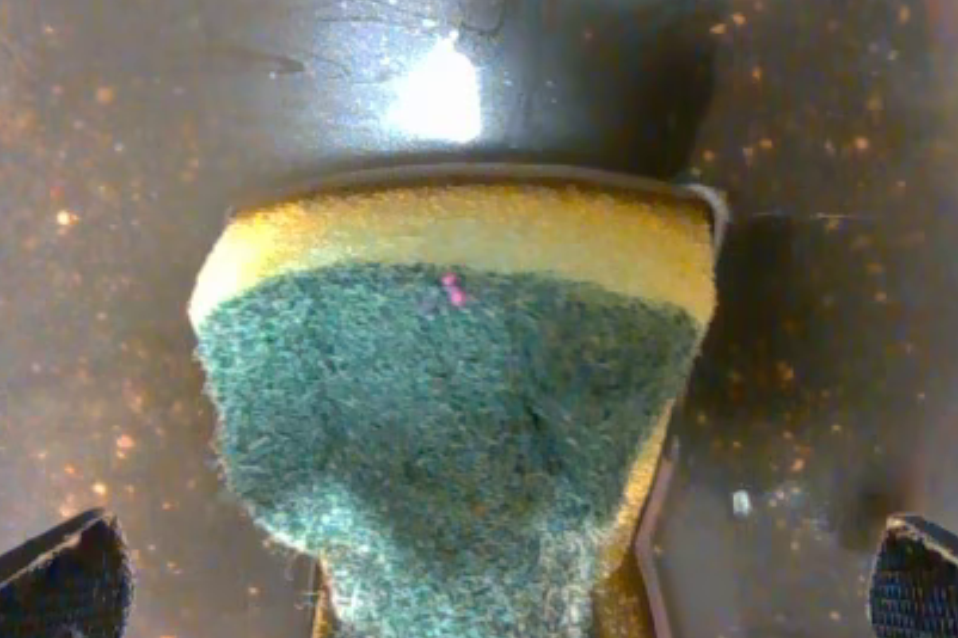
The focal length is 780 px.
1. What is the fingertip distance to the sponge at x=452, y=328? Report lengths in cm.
It's 3.1 centimeters.
